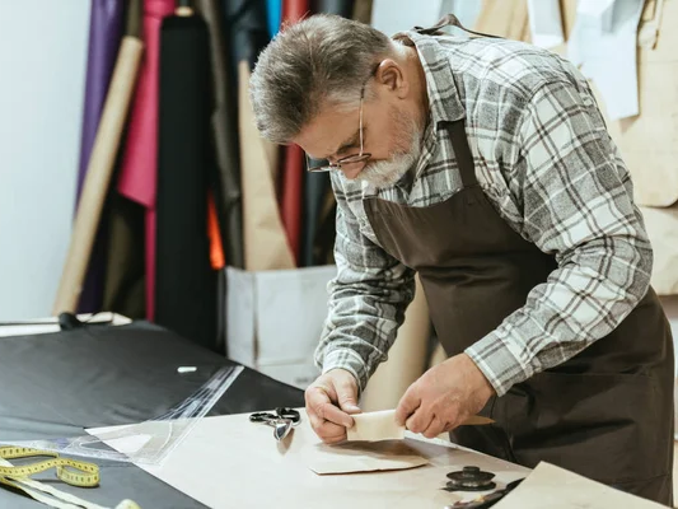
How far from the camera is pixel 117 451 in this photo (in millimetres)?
1454

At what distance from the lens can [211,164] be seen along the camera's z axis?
341 cm

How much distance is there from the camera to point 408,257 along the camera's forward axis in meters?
1.63

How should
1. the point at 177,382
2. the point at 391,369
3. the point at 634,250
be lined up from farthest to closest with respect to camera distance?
the point at 391,369 > the point at 177,382 > the point at 634,250

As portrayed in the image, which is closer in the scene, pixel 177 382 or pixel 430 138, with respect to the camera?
pixel 430 138

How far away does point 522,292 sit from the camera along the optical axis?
1540 millimetres

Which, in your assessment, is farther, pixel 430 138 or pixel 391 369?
pixel 391 369

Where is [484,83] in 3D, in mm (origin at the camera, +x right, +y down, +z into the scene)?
(225, -266, 1456)

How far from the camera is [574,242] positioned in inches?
53.9

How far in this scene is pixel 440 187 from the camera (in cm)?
152

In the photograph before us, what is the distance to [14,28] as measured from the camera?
333 centimetres

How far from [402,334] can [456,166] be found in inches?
61.3

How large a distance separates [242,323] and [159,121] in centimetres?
77

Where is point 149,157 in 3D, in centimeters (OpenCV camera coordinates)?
(-67, -35, 333)

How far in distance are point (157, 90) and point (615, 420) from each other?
7.49 ft

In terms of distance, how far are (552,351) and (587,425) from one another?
0.76ft

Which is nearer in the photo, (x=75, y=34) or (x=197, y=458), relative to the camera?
(x=197, y=458)

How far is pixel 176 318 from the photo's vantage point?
334 cm

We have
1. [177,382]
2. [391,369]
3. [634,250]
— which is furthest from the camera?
[391,369]

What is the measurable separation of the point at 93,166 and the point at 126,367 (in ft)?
4.77

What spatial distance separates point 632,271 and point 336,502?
21.1 inches

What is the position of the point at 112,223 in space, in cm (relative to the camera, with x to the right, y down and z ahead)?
(-82, -11, 339)

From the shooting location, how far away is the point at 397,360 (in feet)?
9.91
